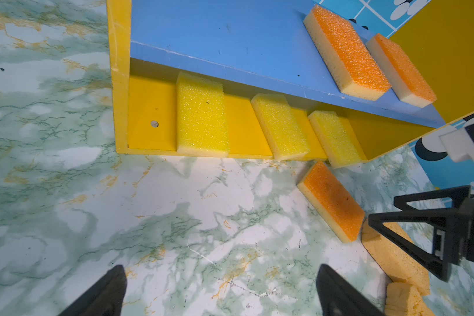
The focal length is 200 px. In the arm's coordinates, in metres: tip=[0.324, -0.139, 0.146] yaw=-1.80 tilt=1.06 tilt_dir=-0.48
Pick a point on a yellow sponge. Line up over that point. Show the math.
Yellow sponge: at (203, 140)
Where the gripper would land: (163, 281)
Error right in the image: about 0.023 m
Error up in the image: about 0.150 m
Image right, in the arm's axes = (cos(yaw), sin(yaw)) = (cos(-1.80), sin(-1.80)) = (-0.227, -0.974)
Image up, in the arm's axes = (-sin(yaw), cos(yaw)) = (0.974, -0.227)
Move = error right * image right + error up * image up = 0.023 * (-0.227, -0.974) + 0.150 * (0.974, -0.227) = (0.141, -0.056) m
New position = tip + move = (0.324, -0.139) + (0.141, -0.056) = (0.465, -0.195) m
Distance to move = sqrt(0.141^2 + (-0.056)^2) = 0.152 m
Lined up before the move (within 0.02 m)? 0.152 >= 0.02, so no
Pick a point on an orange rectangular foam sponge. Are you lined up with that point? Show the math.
Orange rectangular foam sponge: at (413, 90)
Where the gripper would land: (163, 281)
Error right in the image: about 0.289 m
Error up in the image: about 0.222 m
Image right, in the arm's axes = (cos(yaw), sin(yaw)) = (cos(-1.80), sin(-1.80)) = (-0.227, -0.974)
Image up, in the arm's axes = (-sin(yaw), cos(yaw)) = (0.974, -0.227)
Move = error right * image right + error up * image up = 0.289 * (-0.227, -0.974) + 0.222 * (0.974, -0.227) = (0.151, -0.332) m
New position = tip + move = (0.324, -0.139) + (0.151, -0.332) = (0.475, -0.471) m
Distance to move = sqrt(0.151^2 + (-0.332)^2) = 0.365 m
Lined up (within 0.02 m)? 0.365 >= 0.02, so no
